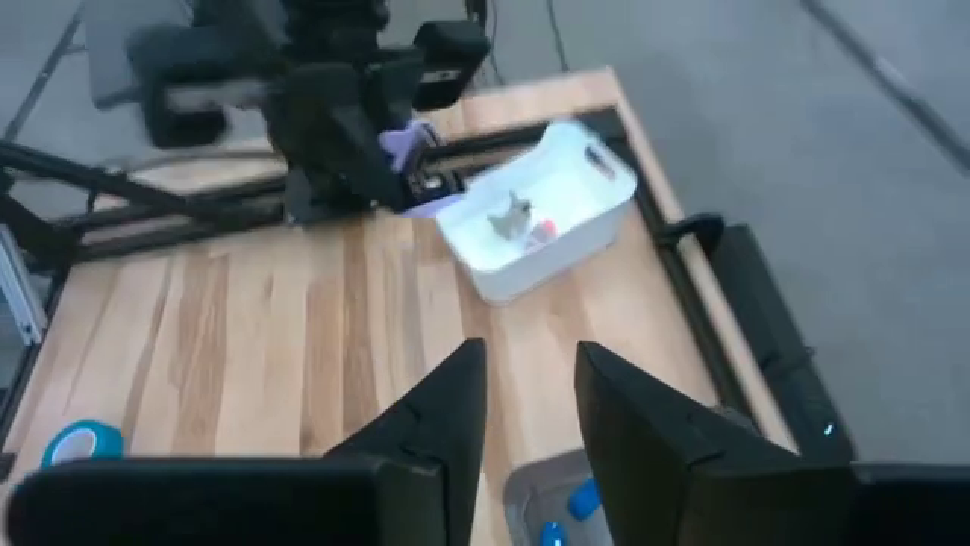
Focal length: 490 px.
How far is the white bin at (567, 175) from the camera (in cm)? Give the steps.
True size ≈ 14.4 cm
Edge pixels: (506, 163), (577, 262)
Size in pixels = √((577 - 506)² + (262 - 163)²) = 122 px
Depth = focal length · true size / size in pixels = 490 · 14.4 / 122 = 57.8 cm
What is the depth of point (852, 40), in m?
2.005
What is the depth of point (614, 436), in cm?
8.2
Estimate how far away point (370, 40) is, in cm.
26.7
